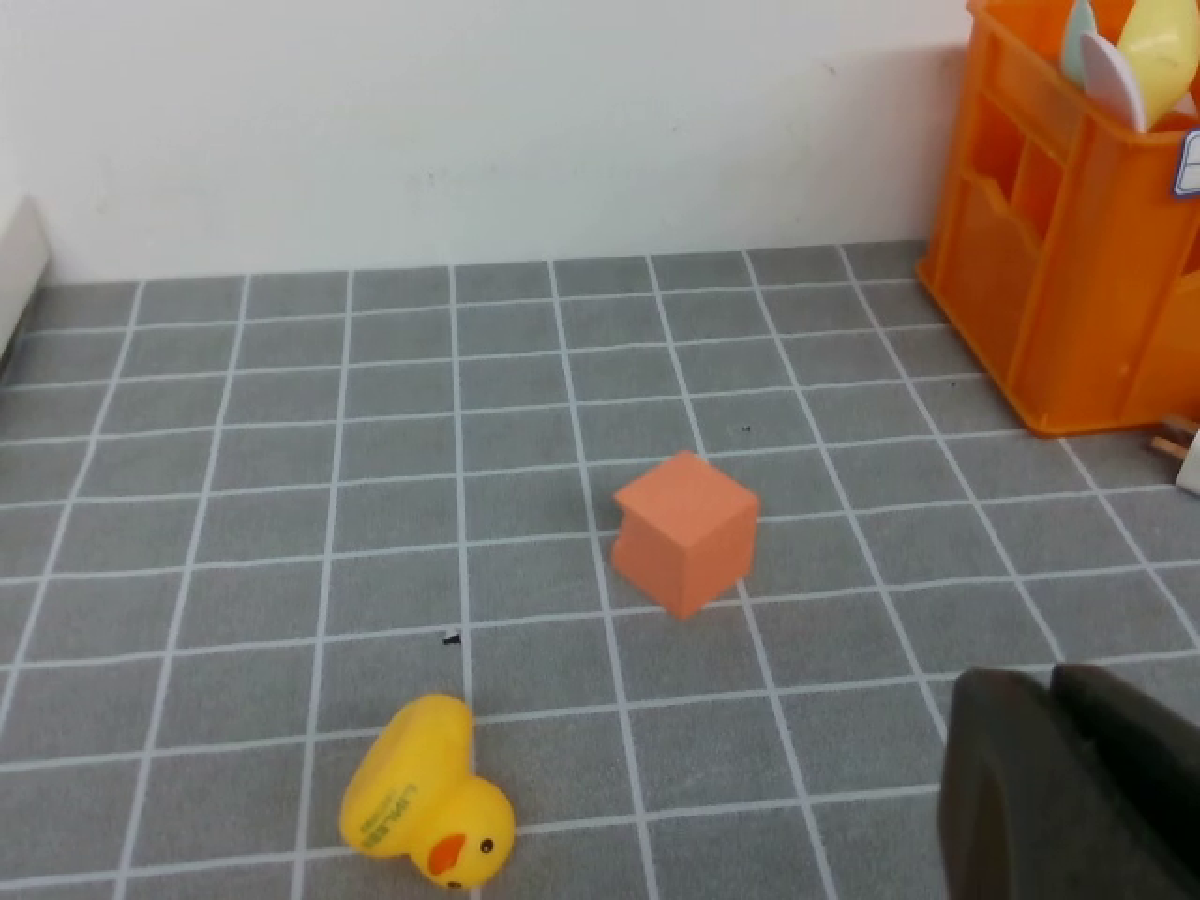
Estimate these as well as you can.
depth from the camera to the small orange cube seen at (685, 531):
0.380 m
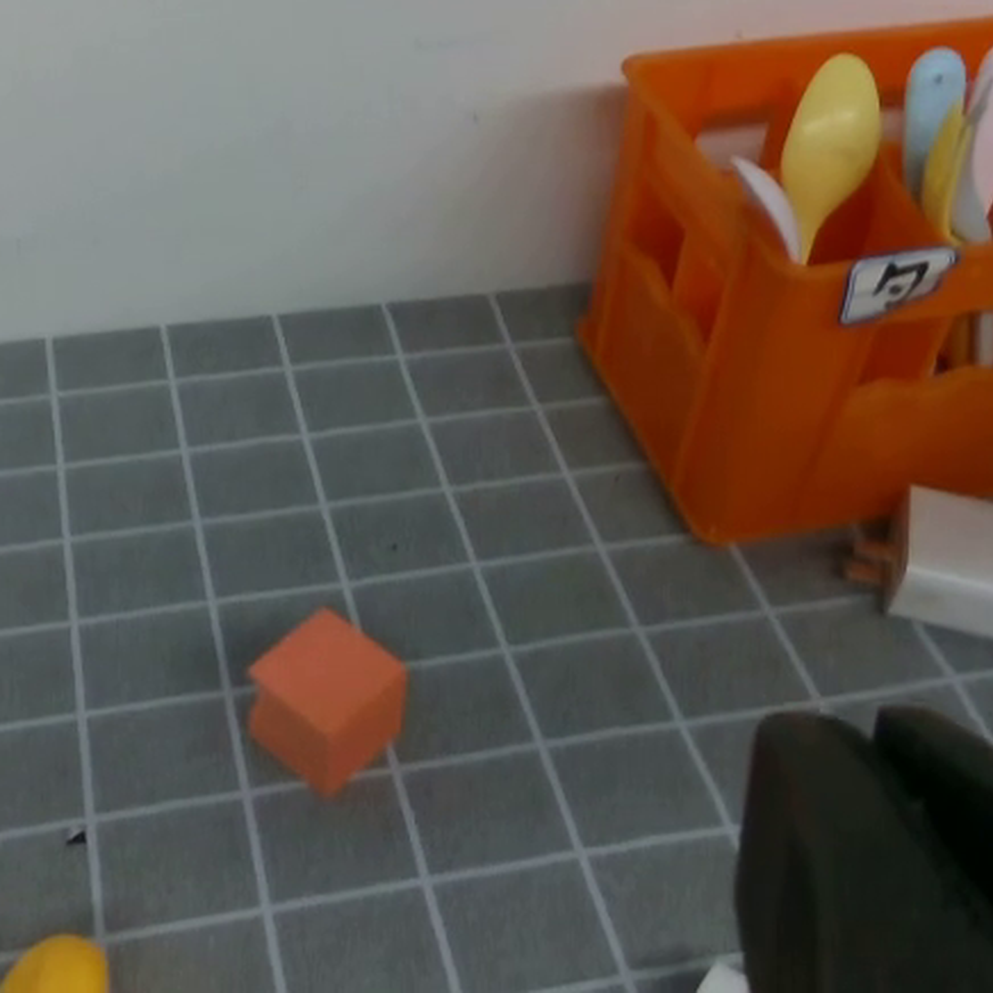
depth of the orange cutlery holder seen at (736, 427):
0.488 m
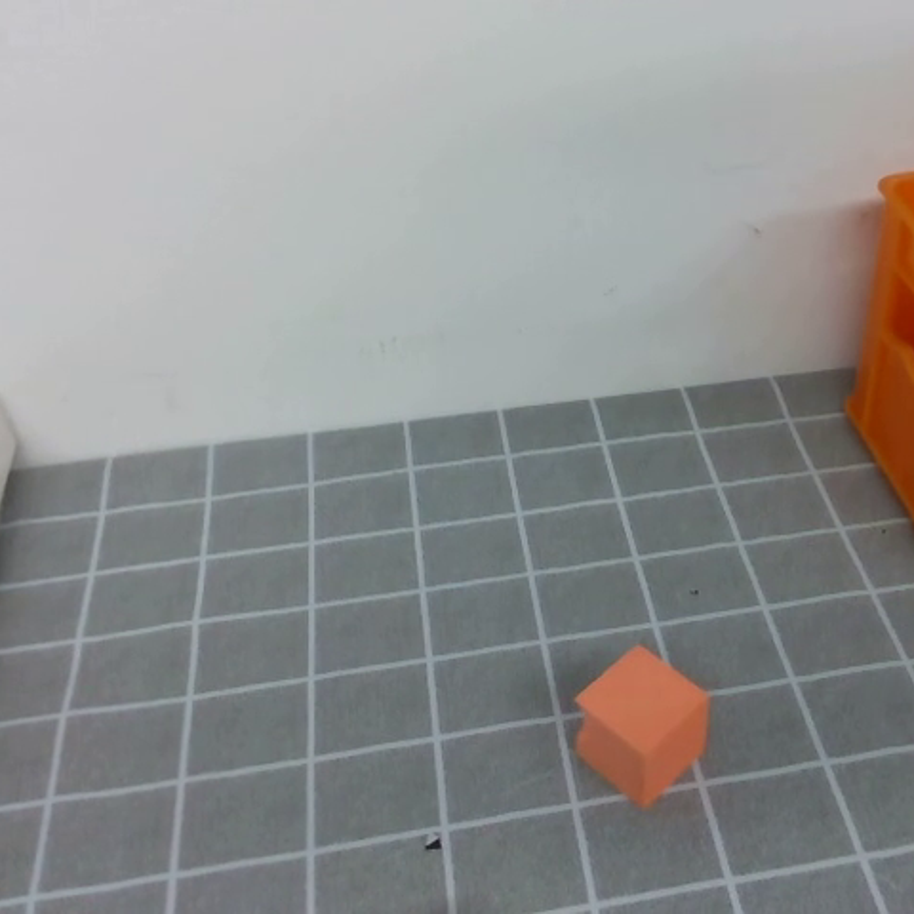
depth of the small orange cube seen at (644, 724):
0.427 m
